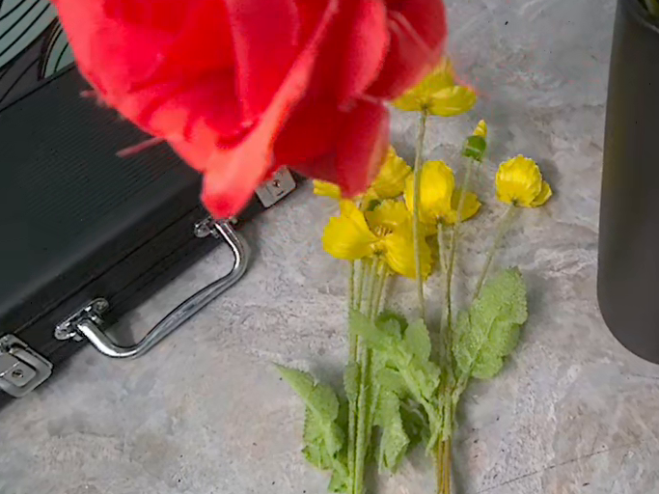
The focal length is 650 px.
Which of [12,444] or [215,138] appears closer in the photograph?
[215,138]

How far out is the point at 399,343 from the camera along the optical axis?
0.383 metres

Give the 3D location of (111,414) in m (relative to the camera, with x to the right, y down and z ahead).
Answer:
(-0.133, 0.102, 0.474)

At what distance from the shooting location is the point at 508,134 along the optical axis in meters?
0.507

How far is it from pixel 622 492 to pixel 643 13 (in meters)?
0.235

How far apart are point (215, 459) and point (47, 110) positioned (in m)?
0.302

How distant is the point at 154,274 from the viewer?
20.06 inches

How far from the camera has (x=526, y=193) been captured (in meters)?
0.447

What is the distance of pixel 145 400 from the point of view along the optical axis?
470 millimetres

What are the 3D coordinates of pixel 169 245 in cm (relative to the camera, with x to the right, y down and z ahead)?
(-10.3, 0.0, 50.1)

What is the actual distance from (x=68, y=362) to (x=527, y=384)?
0.320m

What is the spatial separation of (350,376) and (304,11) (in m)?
0.330

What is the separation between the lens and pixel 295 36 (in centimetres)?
9.3

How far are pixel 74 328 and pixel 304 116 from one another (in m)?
0.424

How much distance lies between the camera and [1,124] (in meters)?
0.586

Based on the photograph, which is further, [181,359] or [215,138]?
[181,359]

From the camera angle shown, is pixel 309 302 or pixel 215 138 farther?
pixel 309 302

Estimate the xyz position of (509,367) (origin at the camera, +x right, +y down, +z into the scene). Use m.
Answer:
(0.114, 0.070, 0.392)

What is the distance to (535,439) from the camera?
36.0cm

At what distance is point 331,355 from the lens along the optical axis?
17.44 inches

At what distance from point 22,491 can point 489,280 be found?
1.027 ft
